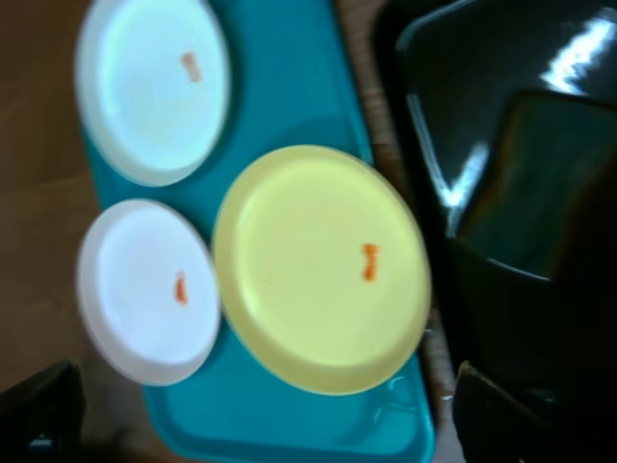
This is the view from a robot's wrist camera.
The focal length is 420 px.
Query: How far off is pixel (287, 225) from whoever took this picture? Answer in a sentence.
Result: Pixel (287, 225) lies at roughly 34.4 cm from the camera.
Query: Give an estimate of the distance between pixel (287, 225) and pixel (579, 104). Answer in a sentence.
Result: Measured in 3D, the distance from pixel (287, 225) to pixel (579, 104) is 20.6 cm.
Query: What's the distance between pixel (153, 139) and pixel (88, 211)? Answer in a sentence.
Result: The segment joining pixel (153, 139) and pixel (88, 211) has a length of 15.0 cm.
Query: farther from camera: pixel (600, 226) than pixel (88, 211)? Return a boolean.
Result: False
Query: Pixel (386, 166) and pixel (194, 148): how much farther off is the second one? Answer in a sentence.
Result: Seen from the camera, pixel (194, 148) lies further off than pixel (386, 166) by about 7.6 cm.
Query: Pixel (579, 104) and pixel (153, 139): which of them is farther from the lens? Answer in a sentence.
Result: Comparing pixel (579, 104) with pixel (153, 139), the object at greater depth is pixel (153, 139).
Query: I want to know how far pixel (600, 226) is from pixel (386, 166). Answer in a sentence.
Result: distance from pixel (600, 226) to pixel (386, 166) is roughly 12.9 cm
